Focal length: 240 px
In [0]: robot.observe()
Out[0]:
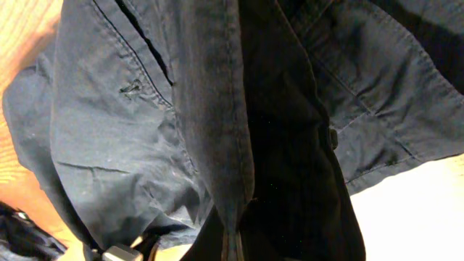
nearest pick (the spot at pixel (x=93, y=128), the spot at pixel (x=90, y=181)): the spot at pixel (x=93, y=128)
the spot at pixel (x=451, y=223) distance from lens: 19.0 cm
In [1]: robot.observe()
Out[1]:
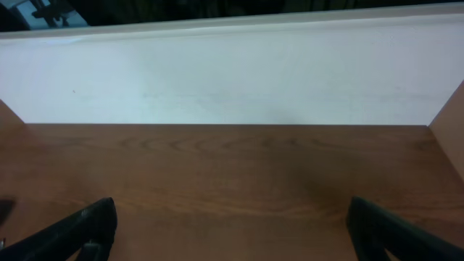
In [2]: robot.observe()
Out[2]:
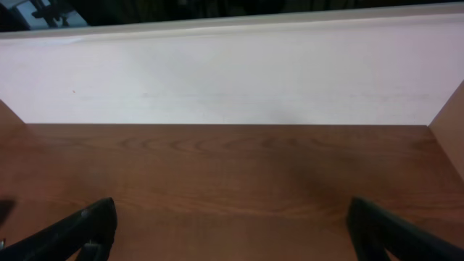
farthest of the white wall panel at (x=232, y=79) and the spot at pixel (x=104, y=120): the spot at pixel (x=104, y=120)
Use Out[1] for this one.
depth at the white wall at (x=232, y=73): 73.0 cm
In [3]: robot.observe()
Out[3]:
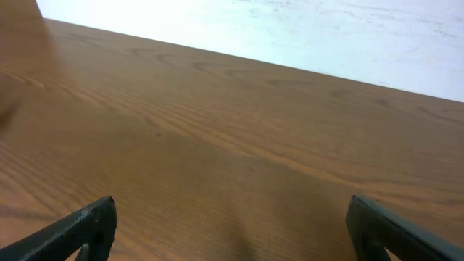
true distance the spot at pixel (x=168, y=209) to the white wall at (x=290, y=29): 48.2 cm
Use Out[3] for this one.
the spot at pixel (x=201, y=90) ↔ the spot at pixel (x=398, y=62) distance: 42.5 cm
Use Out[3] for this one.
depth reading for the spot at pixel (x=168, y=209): 26.9 cm
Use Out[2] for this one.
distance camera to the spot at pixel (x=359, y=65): 66.3 cm
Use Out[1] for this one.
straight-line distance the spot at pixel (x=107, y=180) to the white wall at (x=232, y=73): 54.6 cm
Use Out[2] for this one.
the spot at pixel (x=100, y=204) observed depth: 8.8 cm
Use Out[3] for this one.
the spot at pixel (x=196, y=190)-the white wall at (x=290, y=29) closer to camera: the spot at pixel (x=196, y=190)
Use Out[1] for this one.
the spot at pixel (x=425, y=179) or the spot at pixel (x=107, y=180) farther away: the spot at pixel (x=107, y=180)
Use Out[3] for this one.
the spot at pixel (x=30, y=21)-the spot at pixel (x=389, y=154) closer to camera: the spot at pixel (x=389, y=154)
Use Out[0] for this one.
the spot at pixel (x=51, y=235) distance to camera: 75.0 cm
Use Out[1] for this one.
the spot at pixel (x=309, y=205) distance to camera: 65.0 cm
